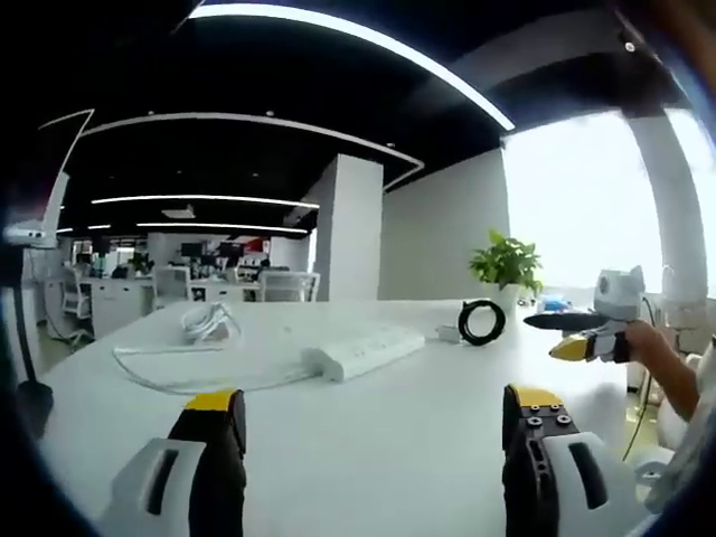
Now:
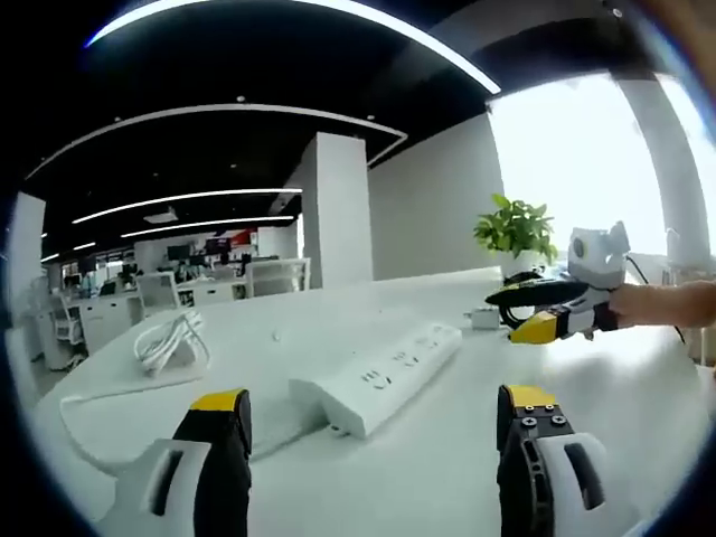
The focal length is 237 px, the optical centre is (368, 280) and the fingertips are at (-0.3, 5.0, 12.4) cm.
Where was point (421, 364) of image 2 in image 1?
[387, 350]
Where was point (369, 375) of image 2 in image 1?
[353, 349]
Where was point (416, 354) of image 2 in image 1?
[386, 343]
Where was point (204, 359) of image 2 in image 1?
[236, 336]
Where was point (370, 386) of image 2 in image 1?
[352, 354]
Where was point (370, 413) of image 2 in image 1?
[349, 366]
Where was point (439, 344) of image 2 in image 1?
[404, 341]
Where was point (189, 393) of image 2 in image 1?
[225, 355]
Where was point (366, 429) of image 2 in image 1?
[344, 375]
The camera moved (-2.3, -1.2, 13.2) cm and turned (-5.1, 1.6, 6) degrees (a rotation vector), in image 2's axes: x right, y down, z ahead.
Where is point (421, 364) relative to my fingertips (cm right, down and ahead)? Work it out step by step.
Same point in image 1: (387, 350)
Lens distortion: too large to triangulate
Depth by eye ≈ 21.6 cm
Right of the camera ≈ 5.1 cm
Down from the camera ≈ 8.1 cm
From the fingertips = (right, down, depth) − fingertips = (5.1, 8.1, 21.6) − (-0.3, 5.0, 12.4) = (5.4, 3.1, 9.2) cm
Is that point where the fingertips would close? no
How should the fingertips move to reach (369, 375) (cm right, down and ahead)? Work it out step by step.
Same point in image 1: (353, 349)
Lens distortion: small
Without the rotation = (353, 349) rotated by (5.1, -1.6, -6) degrees = (353, 328)
Parallax in y = 328 − 375 = -47 px
Pixels from centre = 328 − 280 = 48 px
Depth = (focal length × move down − pixels from centre × move ahead) / parallax = (237 × (-1.2) − 48 × 13.2) / (-47) = (-284.4 − 633.6) / (-47) = -918 / (-47) = 19.5 cm
Right of the camera ≈ 0.1 cm
Down from the camera ≈ 8.2 cm
From the fingertips = (right, down, depth) − fingertips = (0.1, 8.2, 19.5) − (-0.3, 5.0, 12.4) = (0.4, 3.2, 7.1) cm
Is that point where the fingertips would close? no
